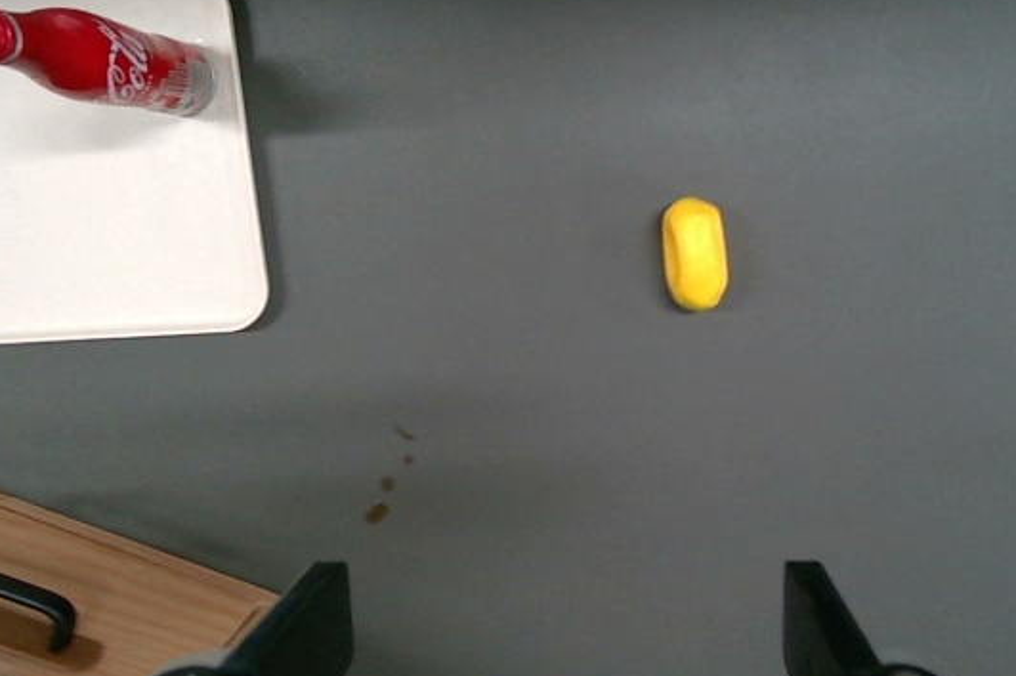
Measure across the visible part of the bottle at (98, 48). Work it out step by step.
True size ≈ 4.8 cm
Edge pixels: (86, 100), (106, 20)
Size in the image = √((106 − 86)² + (100 − 20)²) = 82 px
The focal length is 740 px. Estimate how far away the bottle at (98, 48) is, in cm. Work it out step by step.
Depth = focal length × true size ÷ size in the image = 740 × 4.8 ÷ 82 = 43.3 cm
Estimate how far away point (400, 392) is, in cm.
58.4
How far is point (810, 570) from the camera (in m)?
0.129
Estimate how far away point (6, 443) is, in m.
0.586
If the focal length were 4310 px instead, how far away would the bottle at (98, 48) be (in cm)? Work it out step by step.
Depth = focal length × true size ÷ size in the image = 4310 × 4.8 ÷ 82 = 252.3 cm
